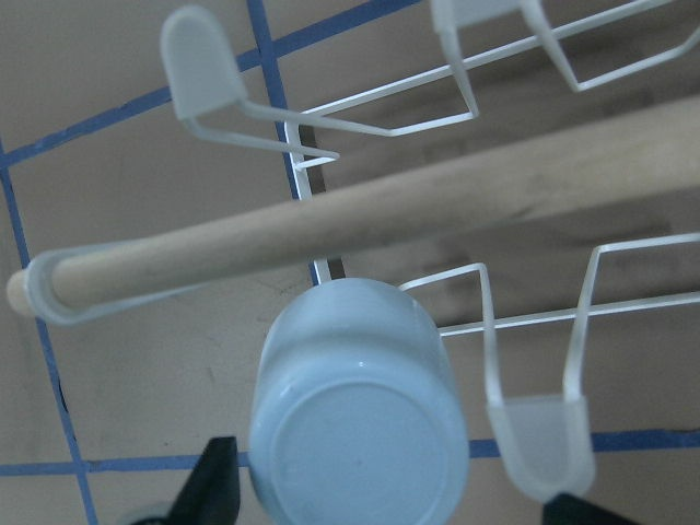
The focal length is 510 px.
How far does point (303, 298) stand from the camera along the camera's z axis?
156 millimetres

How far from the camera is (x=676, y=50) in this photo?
0.713ft

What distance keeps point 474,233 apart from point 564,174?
0.574 ft

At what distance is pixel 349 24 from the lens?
0.878ft

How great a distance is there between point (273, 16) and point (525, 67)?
141 millimetres

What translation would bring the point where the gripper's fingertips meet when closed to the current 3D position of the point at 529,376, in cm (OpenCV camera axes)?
(7.7, -0.1, 9.6)

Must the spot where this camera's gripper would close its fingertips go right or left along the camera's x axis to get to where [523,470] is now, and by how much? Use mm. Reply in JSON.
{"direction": "right", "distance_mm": 27}

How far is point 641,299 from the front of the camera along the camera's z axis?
233mm

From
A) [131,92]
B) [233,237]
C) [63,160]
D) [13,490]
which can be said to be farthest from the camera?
[13,490]

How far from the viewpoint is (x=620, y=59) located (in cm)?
22.5

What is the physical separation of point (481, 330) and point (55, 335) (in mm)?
316

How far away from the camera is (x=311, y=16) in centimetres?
27.5

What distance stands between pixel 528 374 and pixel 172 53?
0.711 feet

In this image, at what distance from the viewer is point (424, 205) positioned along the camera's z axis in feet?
0.299

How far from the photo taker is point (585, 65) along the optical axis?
23.1 cm

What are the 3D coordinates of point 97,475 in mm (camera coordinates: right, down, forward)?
(-196, 164, 382)

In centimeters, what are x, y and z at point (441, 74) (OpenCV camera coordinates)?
(4.3, -9.2, 25.3)

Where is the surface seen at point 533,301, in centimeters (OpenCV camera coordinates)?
(8.8, 2.1, 25.1)

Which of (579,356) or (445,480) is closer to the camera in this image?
(445,480)

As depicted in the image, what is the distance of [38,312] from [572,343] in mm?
223

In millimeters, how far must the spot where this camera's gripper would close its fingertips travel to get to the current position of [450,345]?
117

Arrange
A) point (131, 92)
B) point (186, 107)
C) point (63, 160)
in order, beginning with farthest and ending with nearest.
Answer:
point (63, 160) → point (131, 92) → point (186, 107)

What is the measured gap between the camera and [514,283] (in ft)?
0.830

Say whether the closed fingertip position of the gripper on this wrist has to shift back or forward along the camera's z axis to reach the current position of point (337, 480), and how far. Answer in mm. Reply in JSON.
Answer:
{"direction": "back", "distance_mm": 38}

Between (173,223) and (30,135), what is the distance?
14.1cm

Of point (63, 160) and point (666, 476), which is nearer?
point (666, 476)
